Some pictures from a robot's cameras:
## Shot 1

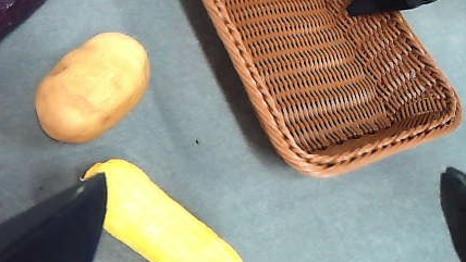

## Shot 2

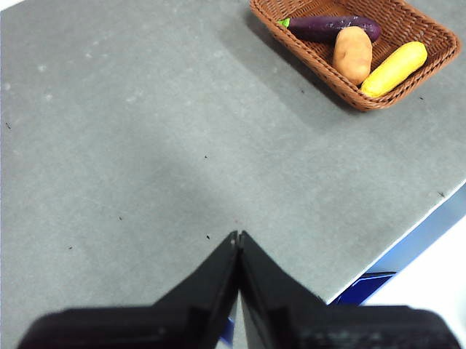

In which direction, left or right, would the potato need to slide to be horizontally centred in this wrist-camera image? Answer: left
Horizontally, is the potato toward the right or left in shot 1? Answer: left
